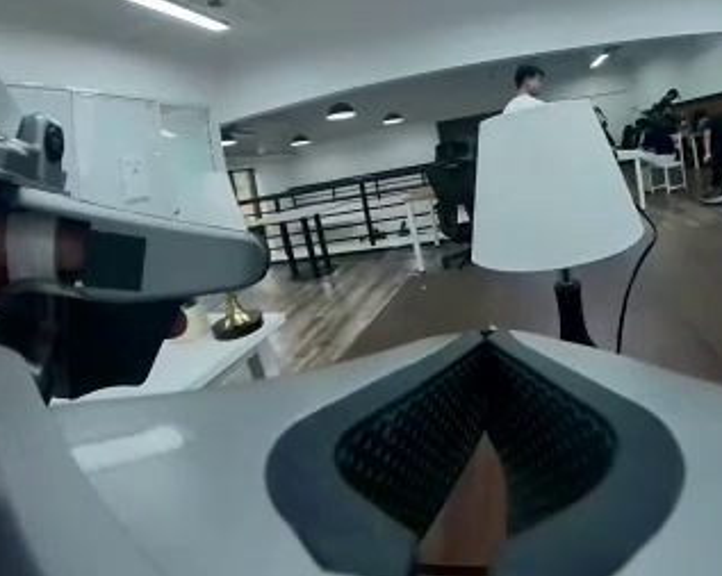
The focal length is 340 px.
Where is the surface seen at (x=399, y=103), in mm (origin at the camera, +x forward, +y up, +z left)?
(4393, 2523, -410)

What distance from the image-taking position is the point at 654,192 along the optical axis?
11.120 feet

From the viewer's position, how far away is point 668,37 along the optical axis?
2046mm

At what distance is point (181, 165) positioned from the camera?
4340mm

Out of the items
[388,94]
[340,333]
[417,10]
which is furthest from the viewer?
[388,94]

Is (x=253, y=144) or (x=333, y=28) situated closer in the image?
(x=333, y=28)

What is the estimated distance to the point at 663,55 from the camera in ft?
10.303

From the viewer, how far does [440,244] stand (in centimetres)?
379.5

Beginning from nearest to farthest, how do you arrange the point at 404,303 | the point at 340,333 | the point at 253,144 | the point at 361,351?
the point at 361,351, the point at 404,303, the point at 340,333, the point at 253,144

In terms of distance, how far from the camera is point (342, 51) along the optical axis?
11.556ft

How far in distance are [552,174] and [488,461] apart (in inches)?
12.12

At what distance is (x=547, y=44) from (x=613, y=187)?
3812 mm

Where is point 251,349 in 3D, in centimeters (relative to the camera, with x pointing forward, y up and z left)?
(83.8, -13.9, 24.2)

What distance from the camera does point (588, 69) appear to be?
154.72 inches

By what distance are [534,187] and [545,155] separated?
3.6 cm

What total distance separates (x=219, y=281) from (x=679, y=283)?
0.688 meters

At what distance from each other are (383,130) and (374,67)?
3.910 ft

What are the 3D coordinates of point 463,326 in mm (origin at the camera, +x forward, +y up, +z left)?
(639, -77, -182)

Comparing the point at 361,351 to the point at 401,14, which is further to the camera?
the point at 401,14

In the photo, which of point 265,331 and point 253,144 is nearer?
point 265,331

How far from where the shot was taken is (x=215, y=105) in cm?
438.4

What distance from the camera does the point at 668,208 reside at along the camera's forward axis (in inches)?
106.50

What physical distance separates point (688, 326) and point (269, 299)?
3496 mm
